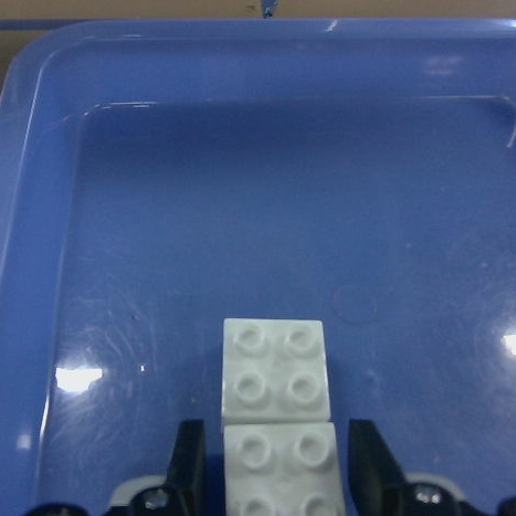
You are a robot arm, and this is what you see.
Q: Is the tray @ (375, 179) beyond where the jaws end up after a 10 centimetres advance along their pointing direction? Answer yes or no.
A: no
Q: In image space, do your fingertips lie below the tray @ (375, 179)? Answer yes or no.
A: yes
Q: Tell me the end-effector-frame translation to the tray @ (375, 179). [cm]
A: 5 to the right; 9 up; 8 forward
